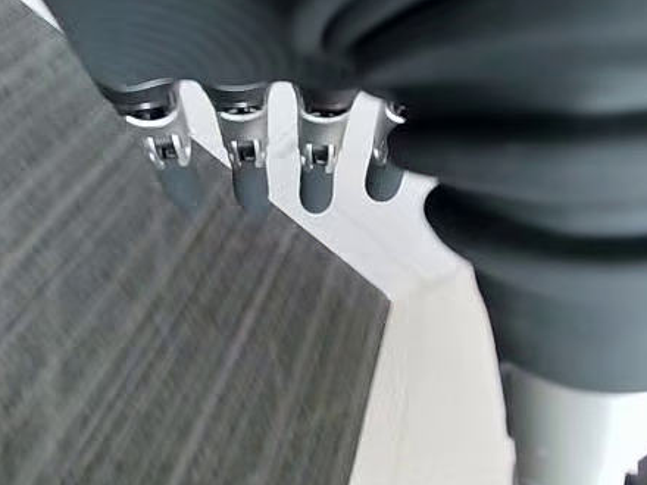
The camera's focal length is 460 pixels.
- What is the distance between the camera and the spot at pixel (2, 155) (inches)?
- It's about 22.2 in away.
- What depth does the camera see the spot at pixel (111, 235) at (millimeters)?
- Roughly 610 mm.
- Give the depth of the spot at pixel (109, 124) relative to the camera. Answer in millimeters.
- Looks like 668 mm.
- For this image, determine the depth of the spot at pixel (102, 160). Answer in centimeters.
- That's 64.0 cm.
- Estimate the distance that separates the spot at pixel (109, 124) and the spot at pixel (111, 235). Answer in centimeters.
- Straight line: 17.4 cm.
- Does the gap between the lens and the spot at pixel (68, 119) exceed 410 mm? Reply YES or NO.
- YES.
